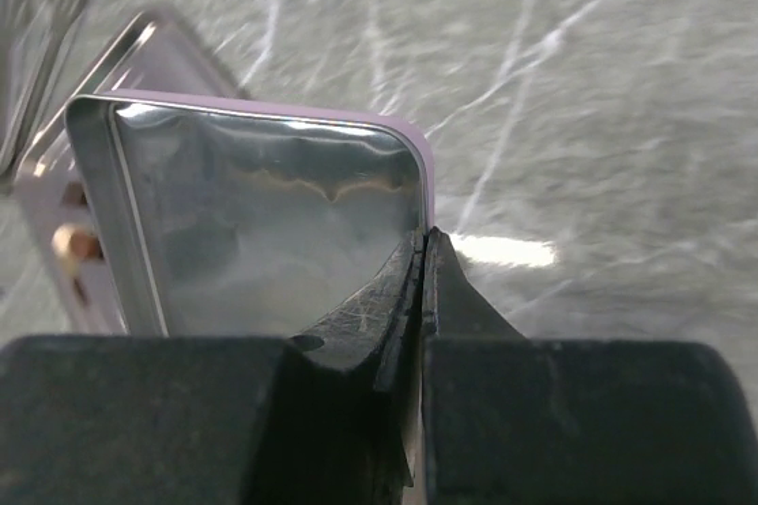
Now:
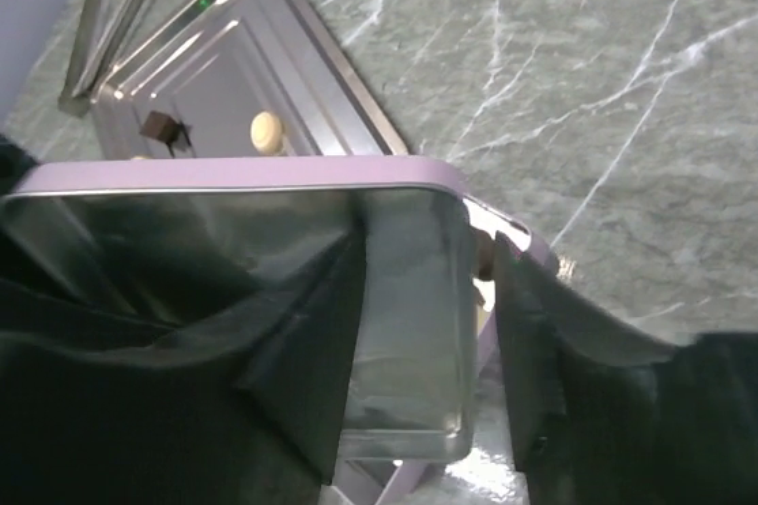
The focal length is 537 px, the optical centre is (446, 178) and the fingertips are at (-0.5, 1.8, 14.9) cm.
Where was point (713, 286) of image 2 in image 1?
[595, 258]
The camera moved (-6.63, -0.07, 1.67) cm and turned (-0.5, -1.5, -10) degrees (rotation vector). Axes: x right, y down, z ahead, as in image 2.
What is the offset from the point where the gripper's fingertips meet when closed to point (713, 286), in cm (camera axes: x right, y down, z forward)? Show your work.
In image 1: (595, 258)
Lens distortion: small
With the camera's turn undone = (595, 258) rotated by (0.5, 1.5, 10) degrees = (594, 280)
Disparity in x = 594 - 713 = -119 px
Pixels from centre = 594 - 446 = 148 px
Depth = (focal length * move right - pixels from centre * move ahead) / disparity = (537 * (-6.63) - 148 * 1.67) / (-119) = (-3560.31 - 247.16) / (-119) = -3807.47 / (-119) = 32.0 cm
Right of the camera ≈ 16.1 cm
Down from the camera ≈ 6.5 cm
From the fingertips = (right, down, depth) - fingertips = (16.1, 6.5, 32.0) - (-0.5, 1.8, 14.9) = (16.6, 4.7, 17.1) cm
Is that point where the fingertips would close? no
